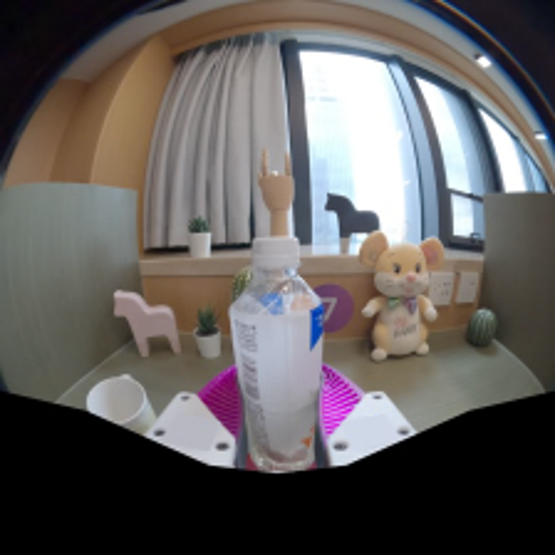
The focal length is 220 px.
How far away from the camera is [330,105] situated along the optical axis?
90.1 centimetres

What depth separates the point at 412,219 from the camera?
3.342 ft

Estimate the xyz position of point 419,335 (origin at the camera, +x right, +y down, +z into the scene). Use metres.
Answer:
(0.294, 0.122, 0.367)

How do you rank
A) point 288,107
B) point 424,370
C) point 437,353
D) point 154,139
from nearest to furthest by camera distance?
point 424,370 → point 437,353 → point 154,139 → point 288,107

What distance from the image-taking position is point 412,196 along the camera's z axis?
0.994m

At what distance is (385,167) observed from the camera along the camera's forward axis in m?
0.968

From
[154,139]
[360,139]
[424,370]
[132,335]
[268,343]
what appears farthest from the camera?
[360,139]

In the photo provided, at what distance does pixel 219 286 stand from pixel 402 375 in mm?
443

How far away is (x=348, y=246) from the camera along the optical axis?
51.3cm

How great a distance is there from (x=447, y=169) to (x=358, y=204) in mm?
645

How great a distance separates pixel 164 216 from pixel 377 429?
2.788 feet

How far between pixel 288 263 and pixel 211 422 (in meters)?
0.084

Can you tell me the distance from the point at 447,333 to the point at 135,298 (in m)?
0.772

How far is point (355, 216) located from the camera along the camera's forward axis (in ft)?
1.609

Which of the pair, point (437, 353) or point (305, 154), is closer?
point (437, 353)

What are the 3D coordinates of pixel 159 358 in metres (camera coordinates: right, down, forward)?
(-0.264, 0.181, 0.407)

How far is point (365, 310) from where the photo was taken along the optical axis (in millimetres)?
396

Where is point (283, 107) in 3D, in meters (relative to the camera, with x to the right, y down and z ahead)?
(0.024, -0.719, 0.712)

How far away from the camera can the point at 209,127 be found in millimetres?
678

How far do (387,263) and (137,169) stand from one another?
1010 mm

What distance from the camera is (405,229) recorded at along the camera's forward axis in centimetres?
103.2

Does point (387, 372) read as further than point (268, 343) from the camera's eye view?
Yes

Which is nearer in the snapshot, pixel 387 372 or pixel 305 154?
pixel 387 372
